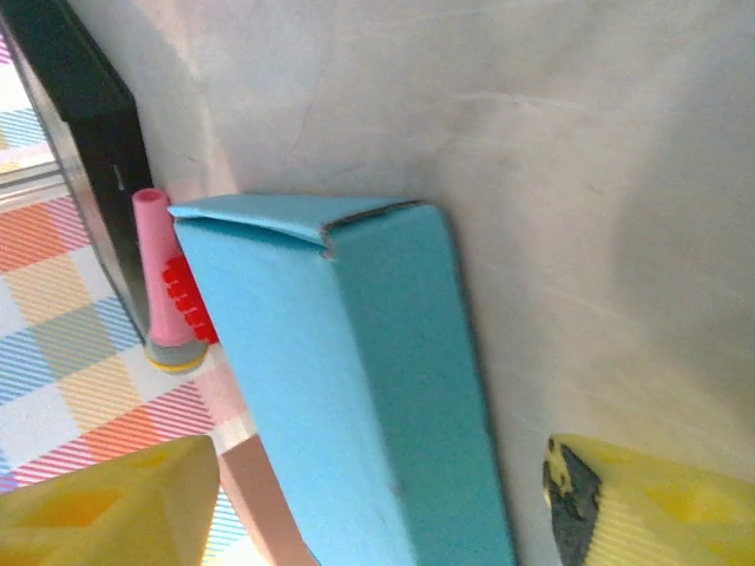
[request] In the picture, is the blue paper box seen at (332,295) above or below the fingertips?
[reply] The blue paper box seen at (332,295) appears above the fingertips in the picture.
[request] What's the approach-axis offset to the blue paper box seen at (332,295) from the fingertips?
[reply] It's 1.9 centimeters.
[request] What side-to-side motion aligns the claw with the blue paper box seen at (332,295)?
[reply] 1.0 centimeters to the left to line up with the blue paper box seen at (332,295).
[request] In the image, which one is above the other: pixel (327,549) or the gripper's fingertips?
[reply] In the image, the gripper's fingertips are above pixel (327,549).
